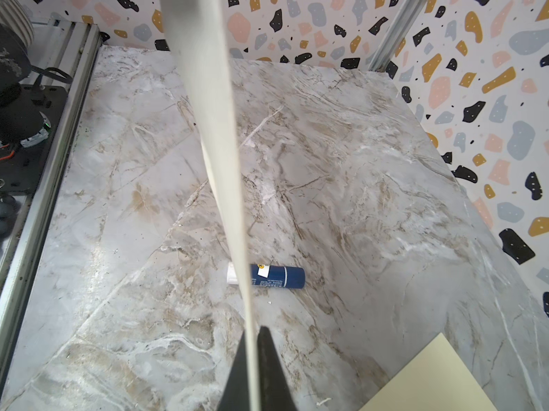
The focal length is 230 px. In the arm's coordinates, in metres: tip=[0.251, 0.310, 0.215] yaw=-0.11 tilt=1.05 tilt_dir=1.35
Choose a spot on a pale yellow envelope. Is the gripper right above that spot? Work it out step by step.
Pale yellow envelope: pixel (434, 390)
Where the gripper would land: (219, 359)
Gap right in the picture ≈ 0.260 m
Gap up in the picture ≈ -0.033 m
Picture right, in the arm's axes = (cos(yaw), sin(yaw)) = (cos(-0.11), sin(-0.11)) = (0.994, -0.110)
Picture up, in the arm's axes = (-sin(yaw), cos(yaw)) = (0.110, 0.994)
Move = gap right * picture right + gap up * picture up = 0.260 * (0.994, -0.110) + (-0.033) * (0.110, 0.994) = (0.255, -0.061) m
New position = tip + move = (0.251, 0.310) + (0.255, -0.061) = (0.506, 0.249) m
Distance to move = sqrt(0.255^2 + (-0.061)^2) = 0.262 m
Lined up (within 0.02 m)? 0.262 >= 0.02, so no
